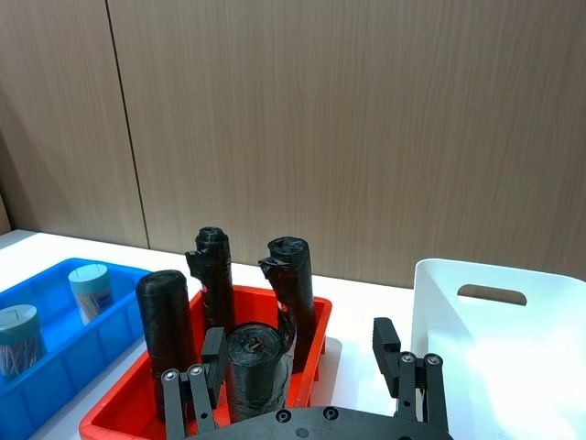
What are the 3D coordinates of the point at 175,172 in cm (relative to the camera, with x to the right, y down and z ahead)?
(-21.6, -8.9, 67.4)

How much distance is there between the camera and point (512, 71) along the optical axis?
0.462 meters

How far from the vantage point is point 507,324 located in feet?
1.499

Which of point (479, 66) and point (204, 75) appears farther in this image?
point (204, 75)

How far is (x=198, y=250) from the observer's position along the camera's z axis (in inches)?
17.03

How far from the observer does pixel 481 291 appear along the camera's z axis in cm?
57.9

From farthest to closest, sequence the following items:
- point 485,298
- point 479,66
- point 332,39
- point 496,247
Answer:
point 485,298 > point 496,247 > point 332,39 > point 479,66

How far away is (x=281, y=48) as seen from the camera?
0.537 metres

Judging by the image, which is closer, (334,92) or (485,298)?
(334,92)

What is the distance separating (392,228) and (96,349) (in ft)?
1.476

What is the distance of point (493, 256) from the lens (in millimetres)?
554

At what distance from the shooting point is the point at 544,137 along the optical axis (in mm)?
477

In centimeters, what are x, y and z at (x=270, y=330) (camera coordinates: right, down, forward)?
(-1.5, 7.9, 25.9)

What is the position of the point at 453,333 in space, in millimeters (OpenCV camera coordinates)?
(219, 152, 482)

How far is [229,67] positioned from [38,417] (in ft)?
1.691

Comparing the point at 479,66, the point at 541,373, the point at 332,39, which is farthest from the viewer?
the point at 332,39

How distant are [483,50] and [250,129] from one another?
0.352m

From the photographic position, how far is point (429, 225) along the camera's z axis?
0.566 m

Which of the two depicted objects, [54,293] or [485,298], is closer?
[54,293]

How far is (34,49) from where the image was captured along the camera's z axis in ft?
2.167

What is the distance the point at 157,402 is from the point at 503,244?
1.682 ft

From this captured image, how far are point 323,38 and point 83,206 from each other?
0.603 meters

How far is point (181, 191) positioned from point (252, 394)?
0.512 m
